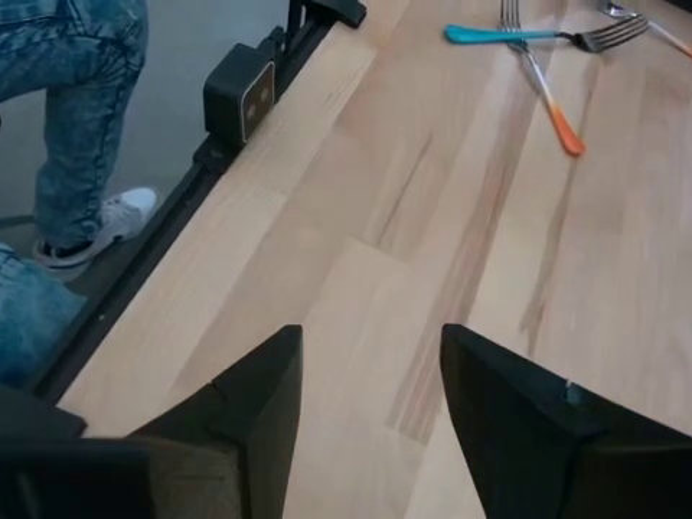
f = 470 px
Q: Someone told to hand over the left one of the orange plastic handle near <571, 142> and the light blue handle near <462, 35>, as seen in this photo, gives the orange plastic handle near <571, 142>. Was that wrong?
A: yes
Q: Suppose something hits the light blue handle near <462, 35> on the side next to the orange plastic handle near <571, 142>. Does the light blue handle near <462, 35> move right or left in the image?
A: left
